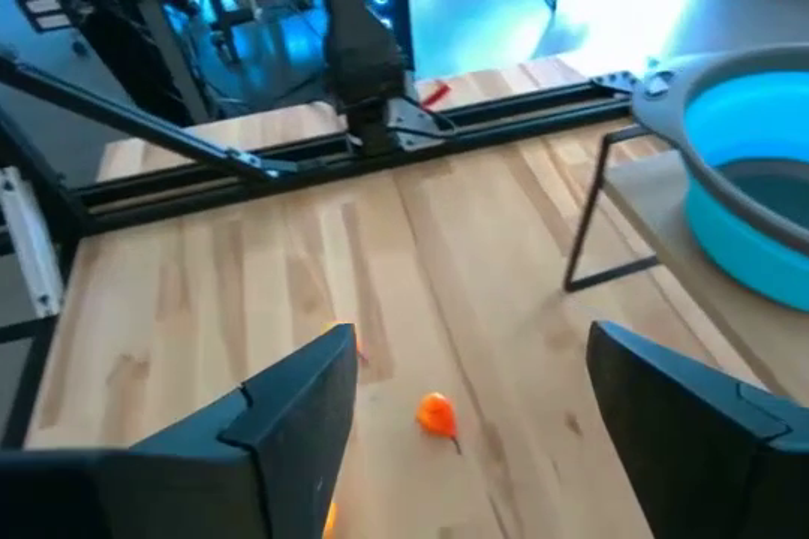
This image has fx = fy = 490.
the blue bowl at pixel (788, 120) offset from gripper (L/R) = 234 millimetres right
the blue bowl at pixel (788, 120) ahead of fingertips along the approach axis = 256 millimetres
